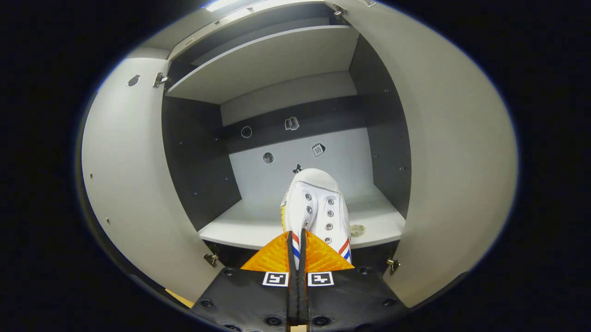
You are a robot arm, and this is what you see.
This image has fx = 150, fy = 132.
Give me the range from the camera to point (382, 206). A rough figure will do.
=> I'd say 30 centimeters.
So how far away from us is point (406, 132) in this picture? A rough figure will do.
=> About 17 centimeters.
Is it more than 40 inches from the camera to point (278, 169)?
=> no
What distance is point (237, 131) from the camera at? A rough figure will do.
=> It's roughly 47 centimeters from the lens.
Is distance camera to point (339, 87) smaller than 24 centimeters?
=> no
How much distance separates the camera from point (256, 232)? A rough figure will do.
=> 30 centimeters.
